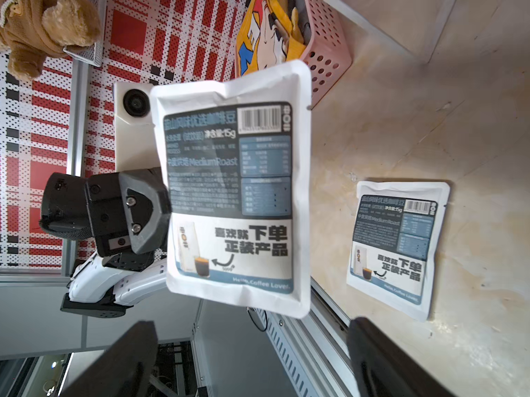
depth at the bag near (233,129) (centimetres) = 11.9
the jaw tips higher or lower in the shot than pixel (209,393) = higher
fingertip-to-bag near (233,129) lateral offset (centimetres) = left: 0.9
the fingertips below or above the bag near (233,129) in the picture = below
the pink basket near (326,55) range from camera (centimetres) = 32.9
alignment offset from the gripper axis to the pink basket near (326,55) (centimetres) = right: 10.6, then up: 11.7
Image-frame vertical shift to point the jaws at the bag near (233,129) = up
